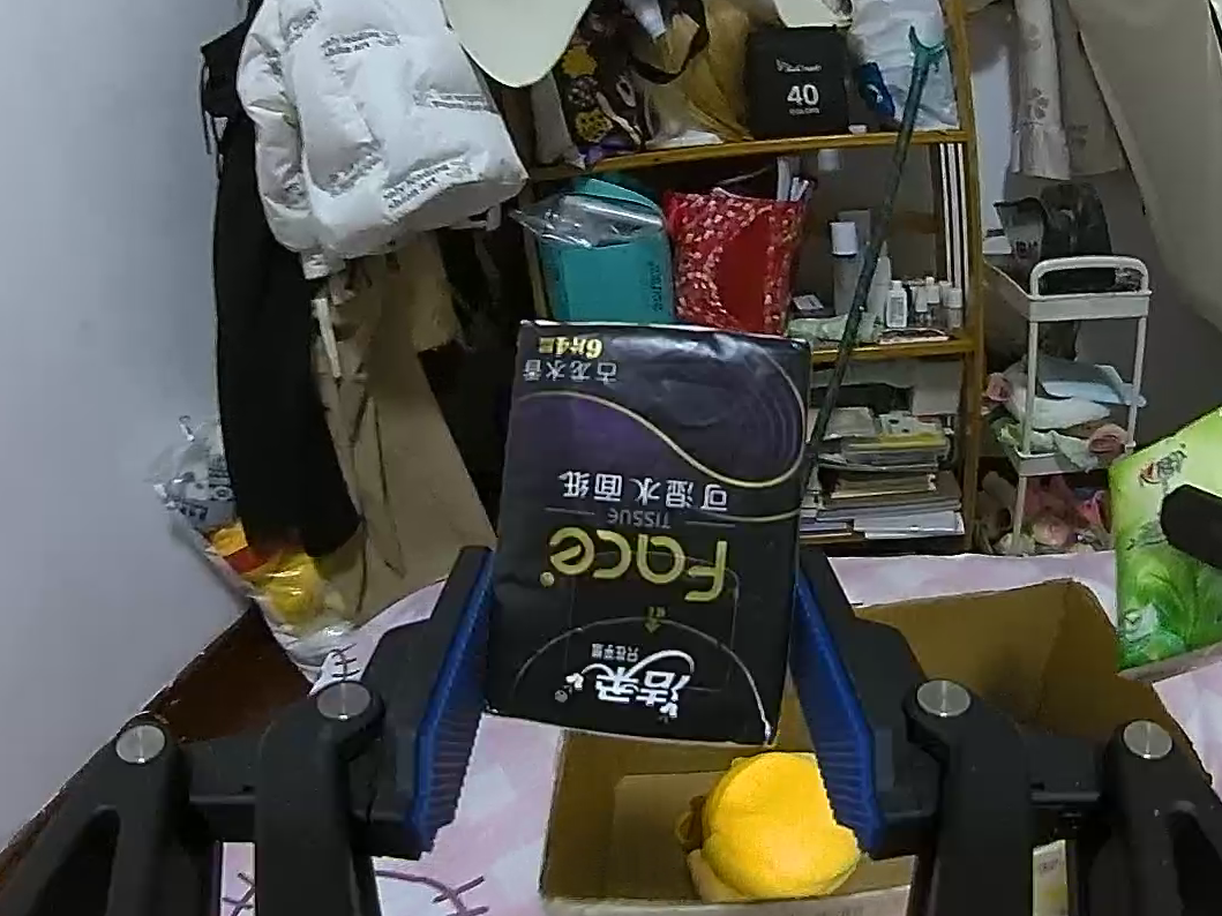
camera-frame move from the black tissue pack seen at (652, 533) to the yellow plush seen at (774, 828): 5.6 centimetres to the right, 17.1 centimetres down and 15.7 centimetres forward
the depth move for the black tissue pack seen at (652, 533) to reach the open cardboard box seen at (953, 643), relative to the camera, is farther
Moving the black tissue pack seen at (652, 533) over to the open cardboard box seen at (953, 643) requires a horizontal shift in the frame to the right.
